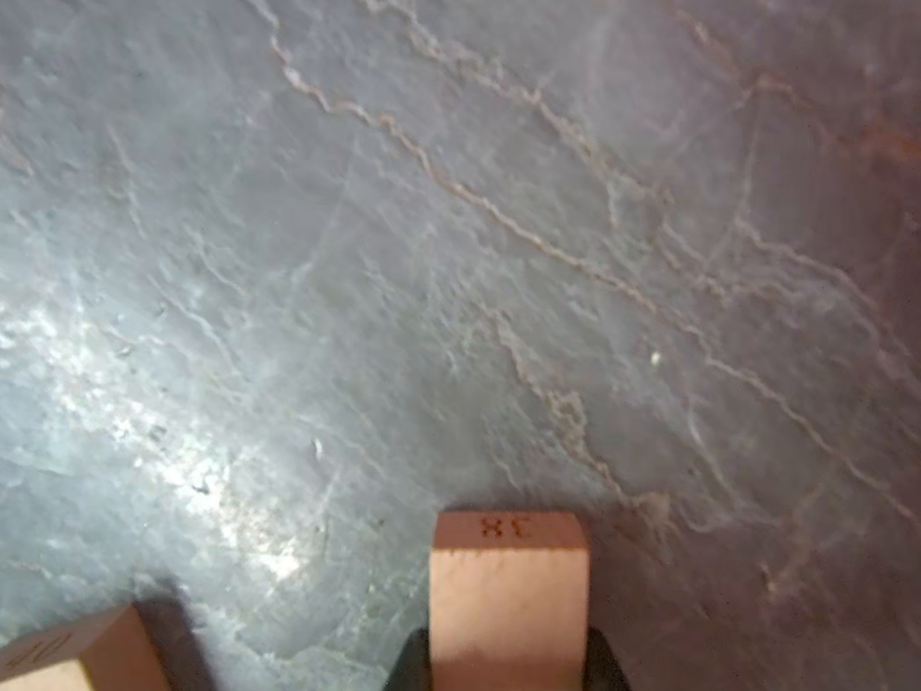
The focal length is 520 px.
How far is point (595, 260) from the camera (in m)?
0.087
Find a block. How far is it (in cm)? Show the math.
Location: (507, 593)
Endpoints: (432, 678), (582, 679)
Apparent size = sqrt((582 - 432)^2 + (679 - 678)^2) = 150 px
Actual size ≈ 2.3 cm
Distance = focal length * actual size / apparent size = 520 * 2.3 / 150 = 8.0 cm
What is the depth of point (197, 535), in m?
0.091
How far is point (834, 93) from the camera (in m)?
0.085
